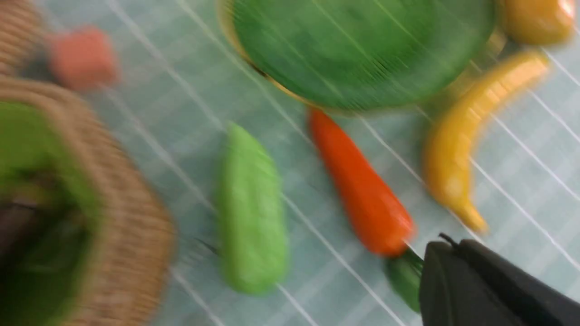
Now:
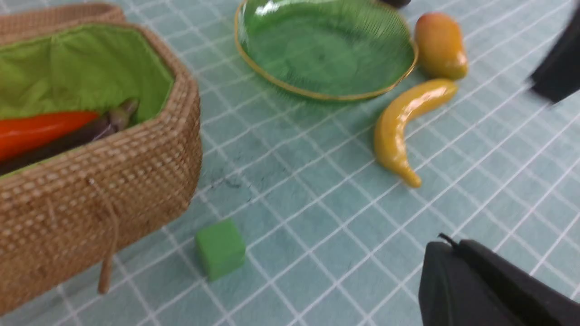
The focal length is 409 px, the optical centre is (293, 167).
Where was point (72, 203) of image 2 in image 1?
out of view
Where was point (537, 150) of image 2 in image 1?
out of view
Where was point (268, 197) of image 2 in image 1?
hidden
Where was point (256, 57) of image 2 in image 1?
[246, 13]
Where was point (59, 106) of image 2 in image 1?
out of view
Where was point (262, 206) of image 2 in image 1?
hidden
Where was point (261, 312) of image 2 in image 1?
out of view
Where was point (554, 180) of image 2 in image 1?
out of view
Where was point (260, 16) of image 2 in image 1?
out of view
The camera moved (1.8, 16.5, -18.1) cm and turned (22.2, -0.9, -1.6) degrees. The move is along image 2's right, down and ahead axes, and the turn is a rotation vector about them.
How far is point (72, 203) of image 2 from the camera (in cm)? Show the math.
Same point in image 1: out of view, so can't triangulate
Depth by eye ~ 29.6 cm
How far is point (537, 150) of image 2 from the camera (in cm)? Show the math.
Same point in image 1: out of view, so can't triangulate
Depth by eye ~ 54.5 cm
